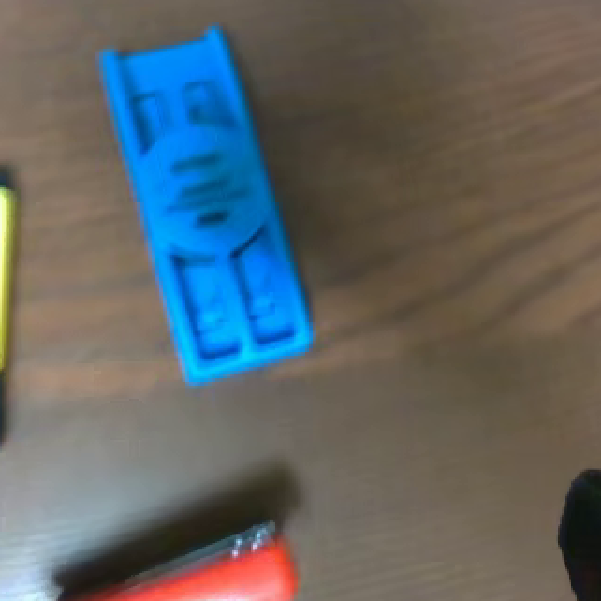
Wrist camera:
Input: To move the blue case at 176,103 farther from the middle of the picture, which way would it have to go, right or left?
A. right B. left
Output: B.
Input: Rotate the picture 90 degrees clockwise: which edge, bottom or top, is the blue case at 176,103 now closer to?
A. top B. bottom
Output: A.
